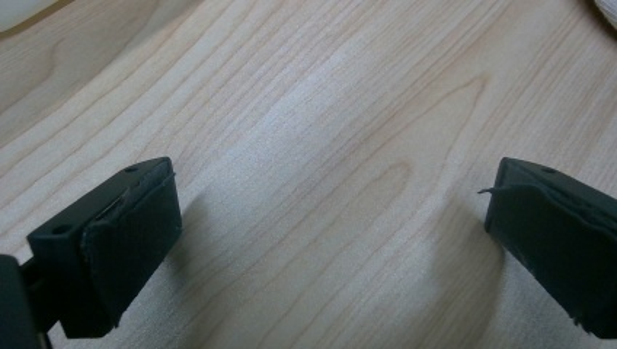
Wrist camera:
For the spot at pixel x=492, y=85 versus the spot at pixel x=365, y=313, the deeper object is the spot at pixel x=492, y=85.
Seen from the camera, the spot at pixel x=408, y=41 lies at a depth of 0.124 m.
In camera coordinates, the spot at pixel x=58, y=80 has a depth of 0.116 m.
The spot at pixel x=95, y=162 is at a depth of 0.104 m.
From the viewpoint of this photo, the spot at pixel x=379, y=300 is 0.088 m away.
